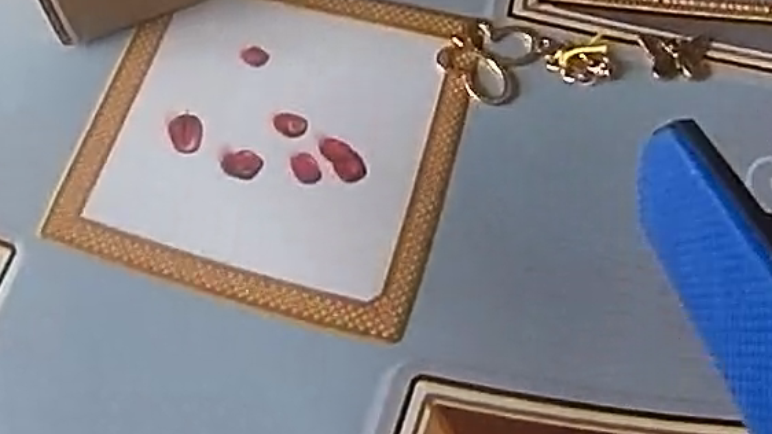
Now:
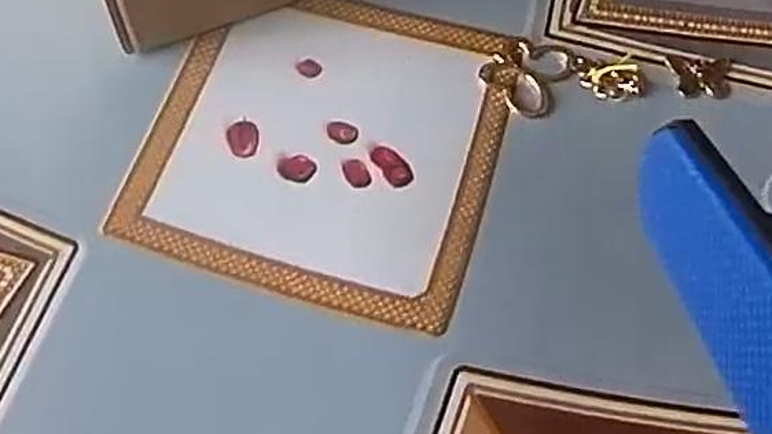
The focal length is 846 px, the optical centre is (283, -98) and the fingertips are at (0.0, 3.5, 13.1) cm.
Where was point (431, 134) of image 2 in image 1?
[385, 124]
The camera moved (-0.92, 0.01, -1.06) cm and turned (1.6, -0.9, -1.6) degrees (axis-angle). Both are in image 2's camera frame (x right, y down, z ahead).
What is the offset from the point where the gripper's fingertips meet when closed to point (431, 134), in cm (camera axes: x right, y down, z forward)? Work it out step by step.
In image 1: (385, 124)
Lens distortion: too large to triangulate
Depth by eye ≈ 16.3 cm
Right of the camera ≈ 3.0 cm
Down from the camera ≈ 4.6 cm
Offset = (right, down, depth) - fingertips = (3.0, 4.6, 16.3) - (0.0, 3.5, 13.1) = (3.0, 1.1, 3.2) cm
Is that point where the fingertips would close? no
